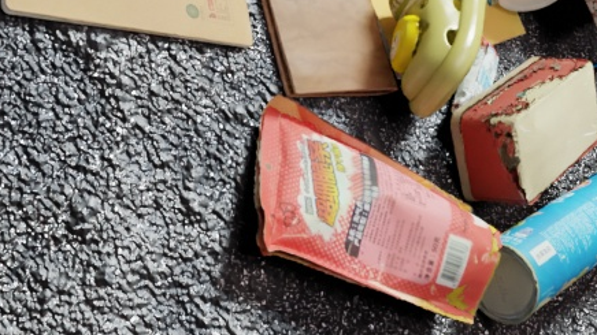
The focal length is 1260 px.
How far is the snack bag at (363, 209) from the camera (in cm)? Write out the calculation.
Endpoints: (256, 164), (482, 296)
True size ≈ 19.8 cm
Apparent size = √((482 − 256)² + (296 − 164)²) = 262 px
Depth = focal length × true size ÷ apparent size = 1260 × 19.8 ÷ 262 = 95.2 cm
